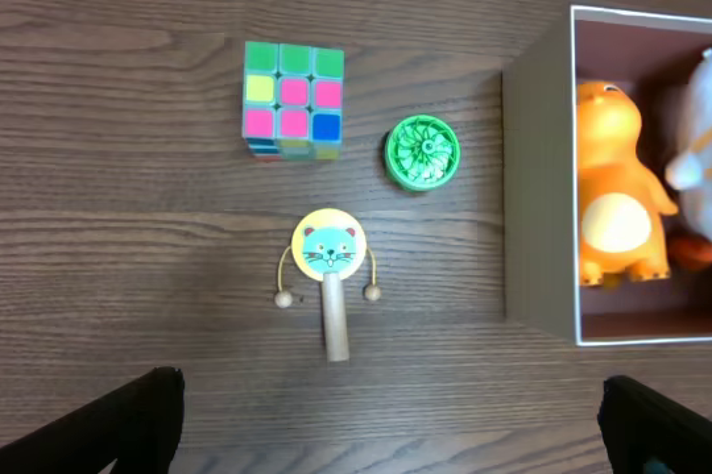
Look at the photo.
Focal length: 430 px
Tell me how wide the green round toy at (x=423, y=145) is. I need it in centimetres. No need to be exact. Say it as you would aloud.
five centimetres

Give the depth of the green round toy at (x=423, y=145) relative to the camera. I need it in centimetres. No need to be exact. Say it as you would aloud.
twenty-nine centimetres

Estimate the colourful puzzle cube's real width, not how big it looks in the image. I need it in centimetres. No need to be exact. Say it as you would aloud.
six centimetres

